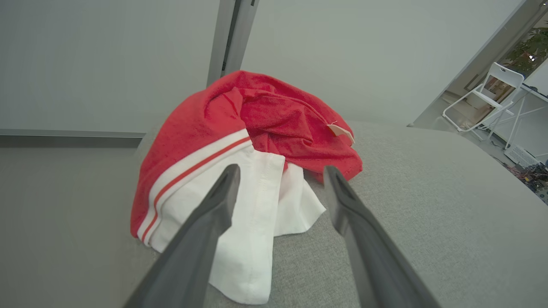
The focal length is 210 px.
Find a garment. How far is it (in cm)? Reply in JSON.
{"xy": [251, 123], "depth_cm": 22.8}
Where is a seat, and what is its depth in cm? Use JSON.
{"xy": [497, 71], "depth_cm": 191.0}
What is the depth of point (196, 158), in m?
0.16
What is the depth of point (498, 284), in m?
0.24
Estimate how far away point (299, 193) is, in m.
0.22
